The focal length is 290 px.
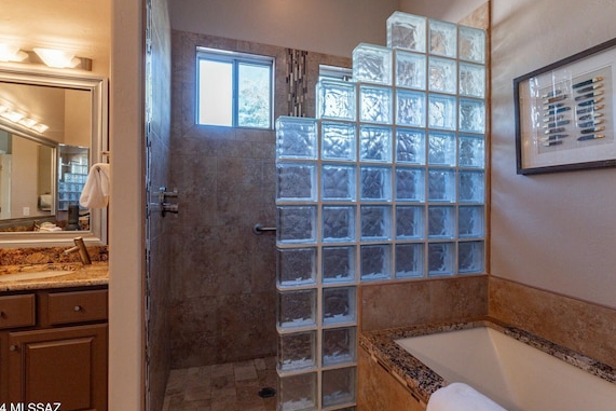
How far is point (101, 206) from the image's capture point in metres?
1.75

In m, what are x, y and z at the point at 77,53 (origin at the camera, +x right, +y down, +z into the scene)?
(-1.51, -1.00, 1.93)

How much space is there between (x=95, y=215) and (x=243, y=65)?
154 cm

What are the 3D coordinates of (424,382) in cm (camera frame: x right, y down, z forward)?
(44, 67, 112)

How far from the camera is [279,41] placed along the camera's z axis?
231 centimetres

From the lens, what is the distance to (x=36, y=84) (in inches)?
74.6

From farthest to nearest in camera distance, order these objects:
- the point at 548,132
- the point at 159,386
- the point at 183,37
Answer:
the point at 183,37, the point at 159,386, the point at 548,132

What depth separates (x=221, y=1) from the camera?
218 cm

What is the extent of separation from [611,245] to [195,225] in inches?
90.6

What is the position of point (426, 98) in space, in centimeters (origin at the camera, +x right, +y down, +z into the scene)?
(67, -60, 164)

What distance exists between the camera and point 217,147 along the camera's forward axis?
2203 mm

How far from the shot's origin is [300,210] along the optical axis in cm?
150

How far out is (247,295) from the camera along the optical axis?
232 cm

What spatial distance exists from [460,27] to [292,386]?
2.21 m

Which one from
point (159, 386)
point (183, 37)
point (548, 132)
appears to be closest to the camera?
point (548, 132)

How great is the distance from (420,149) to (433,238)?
51cm

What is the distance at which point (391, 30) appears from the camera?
161 centimetres

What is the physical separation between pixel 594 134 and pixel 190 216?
231 cm

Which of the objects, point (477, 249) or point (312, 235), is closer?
point (312, 235)

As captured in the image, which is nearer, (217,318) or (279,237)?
(279,237)

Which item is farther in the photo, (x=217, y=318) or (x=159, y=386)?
(x=217, y=318)

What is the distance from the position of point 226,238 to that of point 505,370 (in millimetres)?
1899

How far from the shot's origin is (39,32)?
1810 millimetres
